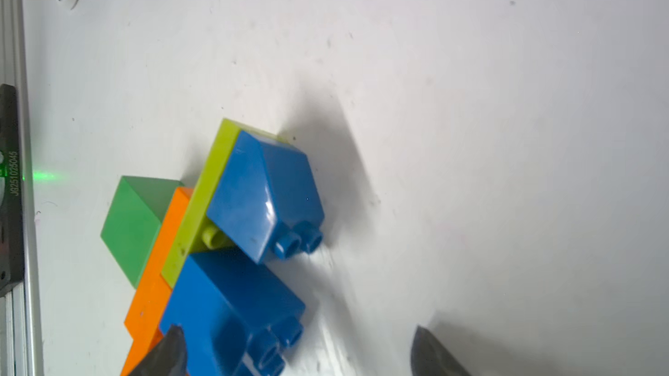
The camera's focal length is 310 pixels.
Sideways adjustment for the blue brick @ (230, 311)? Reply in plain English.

The horizontal offset in the image from the tool tip to the blue brick @ (230, 311) is 2.0 cm to the left.

